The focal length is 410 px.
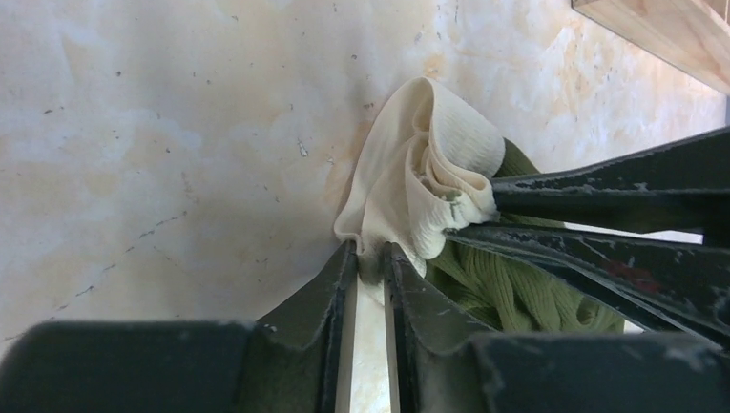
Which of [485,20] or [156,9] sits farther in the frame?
[485,20]

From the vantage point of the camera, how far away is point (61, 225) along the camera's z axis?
100 mm

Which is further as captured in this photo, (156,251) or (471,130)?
(471,130)

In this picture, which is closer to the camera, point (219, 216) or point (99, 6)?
point (99, 6)

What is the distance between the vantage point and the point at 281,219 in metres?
0.137

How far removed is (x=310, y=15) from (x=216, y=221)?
0.075 meters

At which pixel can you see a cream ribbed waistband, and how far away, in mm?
[426,161], 128 mm

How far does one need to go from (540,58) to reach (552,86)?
0.019 metres

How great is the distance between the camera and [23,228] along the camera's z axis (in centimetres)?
9.6

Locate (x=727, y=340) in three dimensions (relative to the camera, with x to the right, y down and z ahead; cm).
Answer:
(9.0, 3.3, 10.1)

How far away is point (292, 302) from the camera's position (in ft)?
0.296

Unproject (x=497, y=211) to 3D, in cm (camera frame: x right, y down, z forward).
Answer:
(3.9, 0.1, 12.2)

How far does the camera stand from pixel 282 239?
0.138 metres

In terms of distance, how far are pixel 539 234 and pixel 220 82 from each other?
0.327 ft

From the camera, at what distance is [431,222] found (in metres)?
0.124

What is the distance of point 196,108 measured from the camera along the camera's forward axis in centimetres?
11.7

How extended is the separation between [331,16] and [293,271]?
0.292 ft

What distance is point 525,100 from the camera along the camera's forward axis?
0.722 feet
